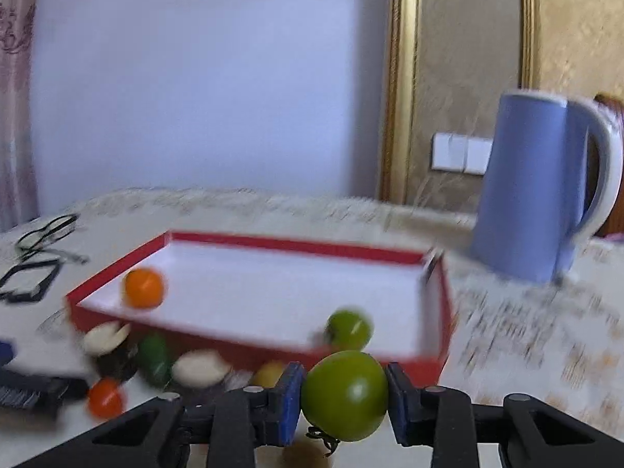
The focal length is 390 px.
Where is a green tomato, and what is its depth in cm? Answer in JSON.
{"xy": [346, 387], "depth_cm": 11.7}
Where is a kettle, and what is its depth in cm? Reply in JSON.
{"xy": [532, 222], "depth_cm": 41.1}
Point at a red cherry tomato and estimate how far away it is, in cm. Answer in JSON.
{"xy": [105, 399], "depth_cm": 19.3}
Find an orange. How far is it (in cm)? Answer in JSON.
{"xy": [142, 283], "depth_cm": 31.0}
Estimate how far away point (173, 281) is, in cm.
37.7
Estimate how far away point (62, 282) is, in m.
0.364
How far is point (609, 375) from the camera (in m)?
0.261
